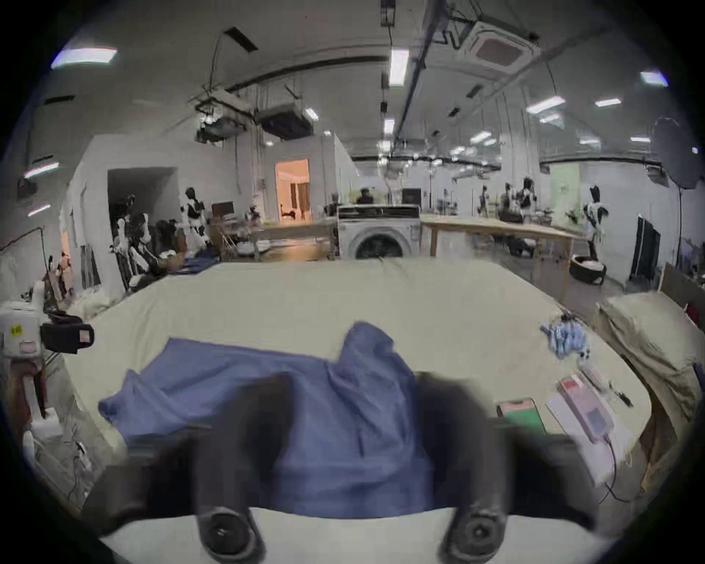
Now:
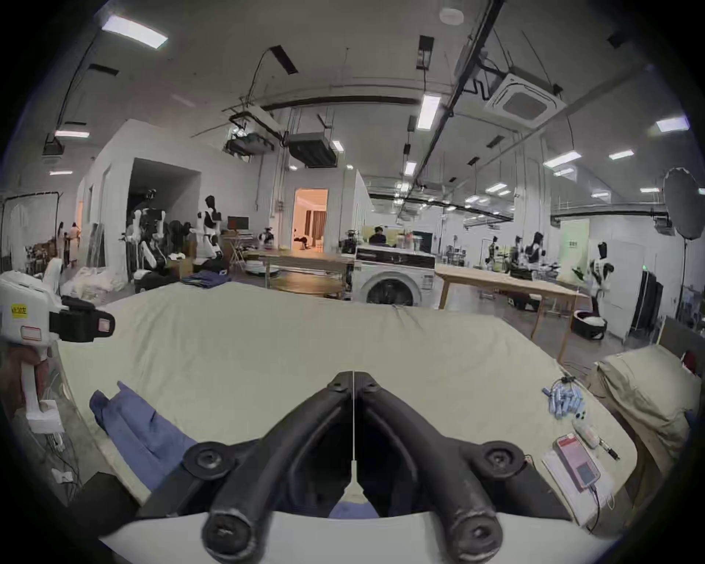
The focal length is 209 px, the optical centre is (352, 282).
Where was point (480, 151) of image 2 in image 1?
[460, 101]
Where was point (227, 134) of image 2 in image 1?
[196, 124]
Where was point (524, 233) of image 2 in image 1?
[514, 180]
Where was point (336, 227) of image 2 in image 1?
[321, 195]
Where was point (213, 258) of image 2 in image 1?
[203, 248]
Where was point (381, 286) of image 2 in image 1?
[369, 243]
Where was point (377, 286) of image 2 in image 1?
[365, 244]
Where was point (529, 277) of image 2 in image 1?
[521, 221]
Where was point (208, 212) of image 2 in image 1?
[190, 203]
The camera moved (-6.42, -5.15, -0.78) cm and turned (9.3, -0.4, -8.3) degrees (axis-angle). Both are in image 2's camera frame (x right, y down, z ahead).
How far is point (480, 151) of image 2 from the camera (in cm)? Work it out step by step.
Same point in image 1: (460, 101)
Lens distortion: too large to triangulate
Estimated depth ≈ 631.9 cm
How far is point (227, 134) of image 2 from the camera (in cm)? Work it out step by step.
Same point in image 1: (196, 124)
Lens distortion: too large to triangulate
Estimated depth ≈ 436.0 cm
